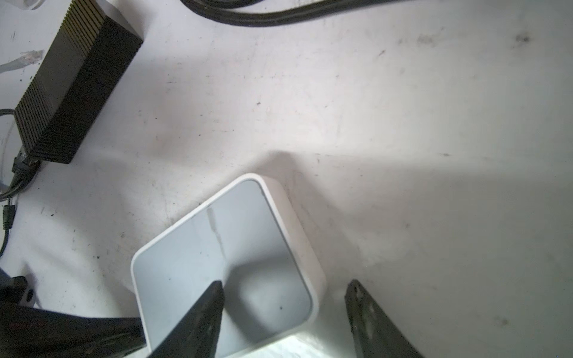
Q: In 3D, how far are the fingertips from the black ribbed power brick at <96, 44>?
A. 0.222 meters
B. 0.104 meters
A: A. 0.222 meters
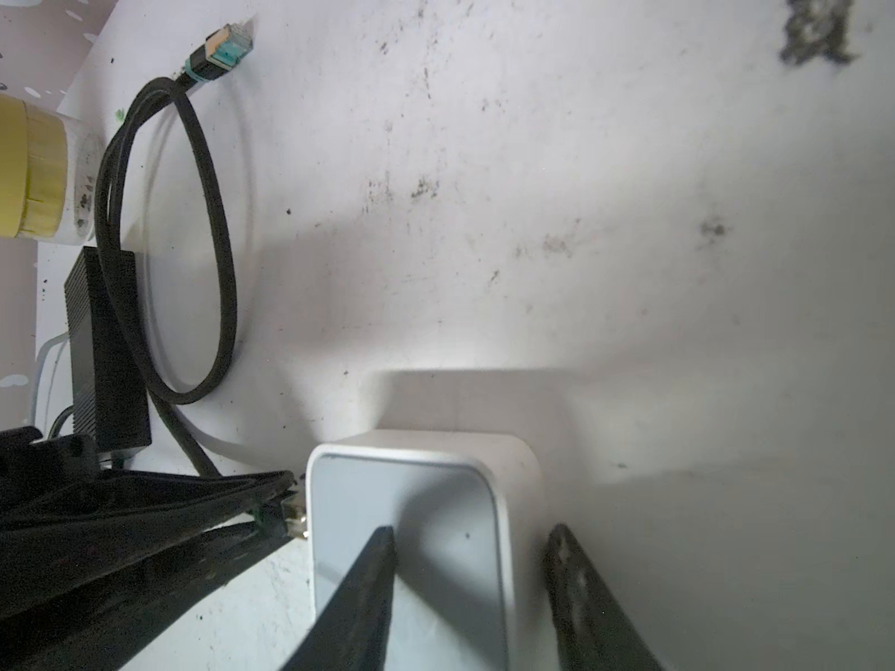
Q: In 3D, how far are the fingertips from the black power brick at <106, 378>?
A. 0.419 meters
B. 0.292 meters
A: B. 0.292 meters
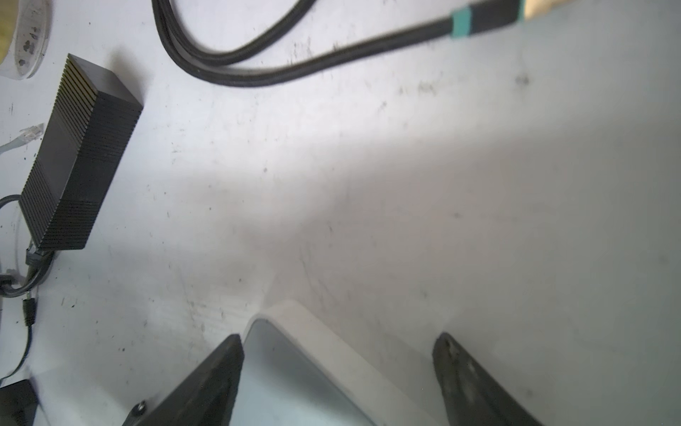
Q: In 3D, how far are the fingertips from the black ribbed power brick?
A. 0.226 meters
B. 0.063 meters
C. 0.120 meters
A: A. 0.226 meters
